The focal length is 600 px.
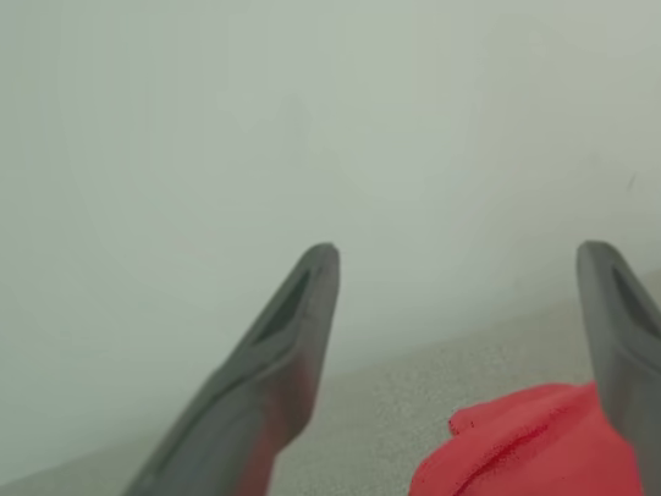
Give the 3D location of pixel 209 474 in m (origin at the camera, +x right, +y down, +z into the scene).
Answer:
(-0.013, 0.025, 0.069)

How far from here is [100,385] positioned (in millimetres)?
551

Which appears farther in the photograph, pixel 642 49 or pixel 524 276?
pixel 524 276

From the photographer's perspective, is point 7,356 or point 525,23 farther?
point 7,356

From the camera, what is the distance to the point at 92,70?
450 mm

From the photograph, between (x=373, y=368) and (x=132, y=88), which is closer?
(x=373, y=368)

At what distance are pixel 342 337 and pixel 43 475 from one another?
0.240m

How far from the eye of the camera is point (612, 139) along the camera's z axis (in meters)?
0.478

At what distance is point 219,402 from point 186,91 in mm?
412

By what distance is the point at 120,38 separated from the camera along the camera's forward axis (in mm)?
442

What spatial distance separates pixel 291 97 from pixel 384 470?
285 mm

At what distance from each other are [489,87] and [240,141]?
0.200 m

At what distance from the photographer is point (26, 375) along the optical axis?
545 millimetres

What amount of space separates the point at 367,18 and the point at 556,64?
0.514 feet

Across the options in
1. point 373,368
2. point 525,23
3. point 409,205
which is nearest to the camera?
point 373,368

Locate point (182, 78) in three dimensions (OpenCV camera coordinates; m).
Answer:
(-0.104, -0.123, 0.454)

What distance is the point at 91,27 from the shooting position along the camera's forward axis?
0.439 meters

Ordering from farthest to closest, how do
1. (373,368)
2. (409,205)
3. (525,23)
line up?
(409,205), (525,23), (373,368)

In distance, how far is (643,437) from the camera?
0.072 m

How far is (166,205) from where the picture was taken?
49.1cm

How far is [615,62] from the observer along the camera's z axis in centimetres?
45.2

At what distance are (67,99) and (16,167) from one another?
66 millimetres

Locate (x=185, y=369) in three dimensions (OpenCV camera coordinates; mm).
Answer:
(-123, 107, 549)
